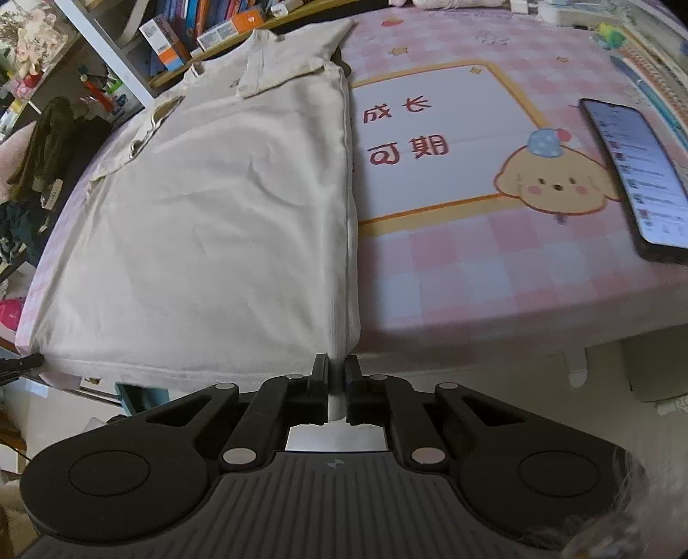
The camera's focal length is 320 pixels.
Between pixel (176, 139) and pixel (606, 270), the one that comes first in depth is pixel (606, 270).
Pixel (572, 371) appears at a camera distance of 63 cm.
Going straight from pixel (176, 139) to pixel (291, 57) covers 21 cm.
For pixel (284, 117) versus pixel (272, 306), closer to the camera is pixel (272, 306).
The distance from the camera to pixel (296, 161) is 26 cm.
